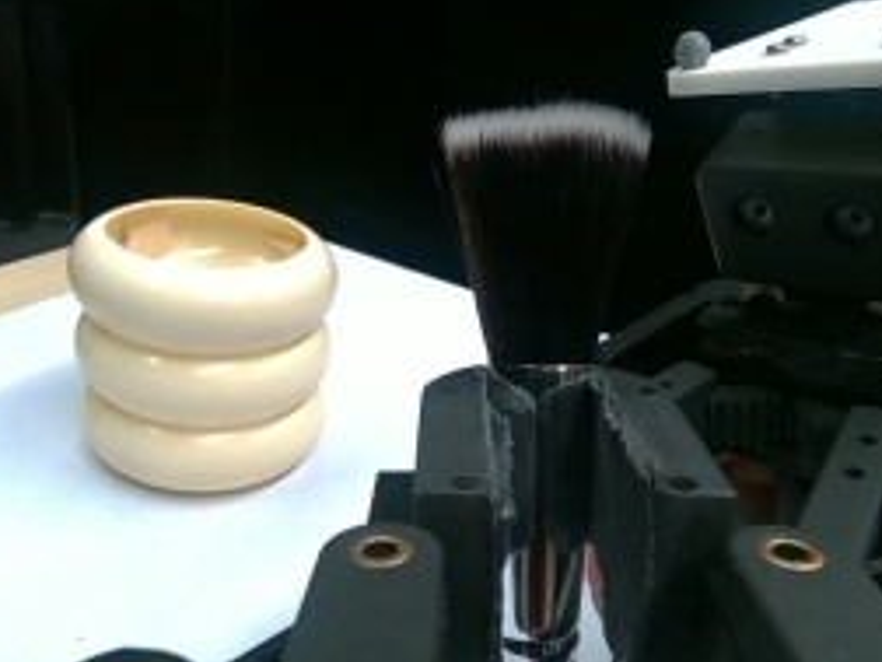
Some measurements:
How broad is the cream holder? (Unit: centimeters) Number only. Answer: 9.4
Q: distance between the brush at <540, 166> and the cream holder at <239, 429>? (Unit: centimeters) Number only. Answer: 24.3
